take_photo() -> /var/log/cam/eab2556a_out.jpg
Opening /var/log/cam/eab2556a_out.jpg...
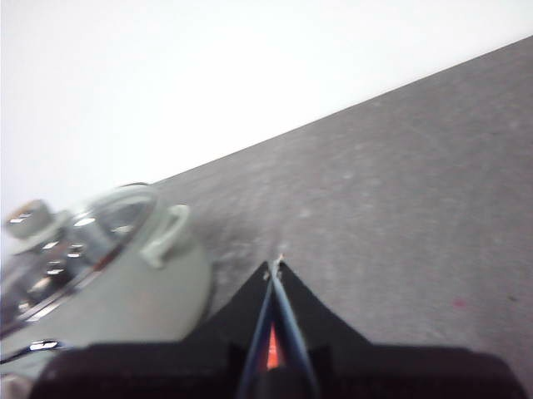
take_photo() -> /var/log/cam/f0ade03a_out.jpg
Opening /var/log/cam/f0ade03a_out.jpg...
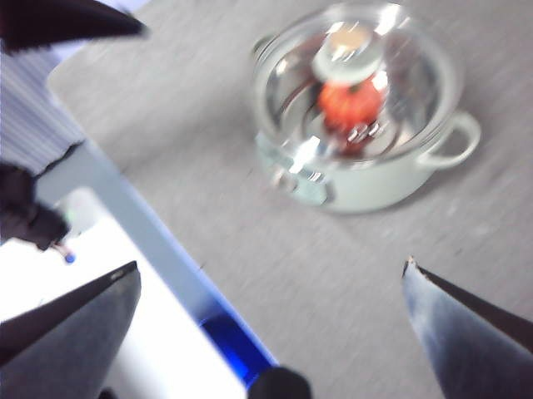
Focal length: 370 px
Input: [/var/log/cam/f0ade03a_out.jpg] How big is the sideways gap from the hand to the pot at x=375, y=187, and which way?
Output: 12 cm to the right
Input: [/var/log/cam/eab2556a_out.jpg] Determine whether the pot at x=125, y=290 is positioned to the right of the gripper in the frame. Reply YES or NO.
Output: NO
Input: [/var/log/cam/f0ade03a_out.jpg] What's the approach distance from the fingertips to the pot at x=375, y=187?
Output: 29 cm
